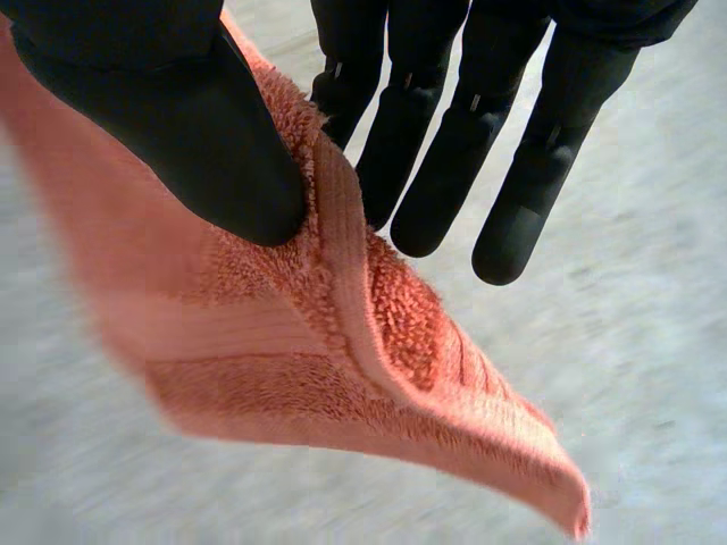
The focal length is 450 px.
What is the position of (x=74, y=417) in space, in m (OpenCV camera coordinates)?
(-0.290, 0.151, 0.452)

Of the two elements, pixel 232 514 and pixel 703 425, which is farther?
pixel 703 425

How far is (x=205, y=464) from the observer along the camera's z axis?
478 mm

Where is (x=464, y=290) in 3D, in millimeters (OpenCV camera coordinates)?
(137, 28, 588)

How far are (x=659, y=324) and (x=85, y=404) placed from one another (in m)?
0.754

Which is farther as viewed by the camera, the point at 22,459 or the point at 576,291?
the point at 576,291

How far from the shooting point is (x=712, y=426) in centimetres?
66.9

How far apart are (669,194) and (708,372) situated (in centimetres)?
27.7

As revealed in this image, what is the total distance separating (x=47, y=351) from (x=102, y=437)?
0.348ft

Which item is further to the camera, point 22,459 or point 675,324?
point 675,324

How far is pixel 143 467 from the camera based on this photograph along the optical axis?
460 mm

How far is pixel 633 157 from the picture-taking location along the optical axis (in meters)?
0.660

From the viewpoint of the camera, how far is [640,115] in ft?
2.185

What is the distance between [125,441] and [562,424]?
549 millimetres

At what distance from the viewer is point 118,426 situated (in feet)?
1.502

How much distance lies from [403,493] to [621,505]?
344 millimetres

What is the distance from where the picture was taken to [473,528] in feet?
1.812

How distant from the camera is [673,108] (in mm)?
678

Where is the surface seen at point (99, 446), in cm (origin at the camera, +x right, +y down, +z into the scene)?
(-26.5, 18.2, 45.2)

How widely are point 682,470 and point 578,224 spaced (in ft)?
1.305

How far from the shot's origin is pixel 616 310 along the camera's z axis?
64.2cm
